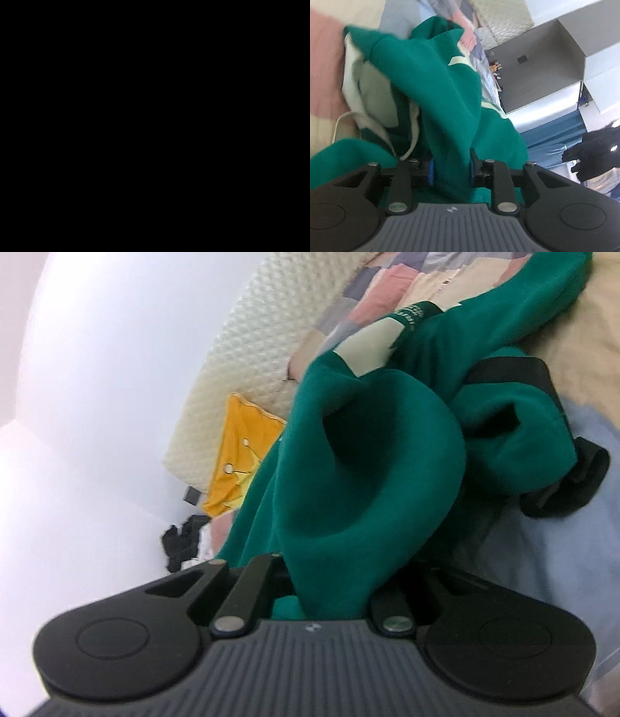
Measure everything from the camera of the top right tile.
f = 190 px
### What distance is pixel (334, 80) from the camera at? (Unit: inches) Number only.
8.3

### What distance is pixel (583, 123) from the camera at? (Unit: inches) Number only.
78.6

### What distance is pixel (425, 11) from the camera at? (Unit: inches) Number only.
24.4

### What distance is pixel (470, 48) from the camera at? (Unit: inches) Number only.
36.6

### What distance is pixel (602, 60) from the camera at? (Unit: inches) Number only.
44.8

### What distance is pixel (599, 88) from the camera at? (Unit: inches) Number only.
51.7

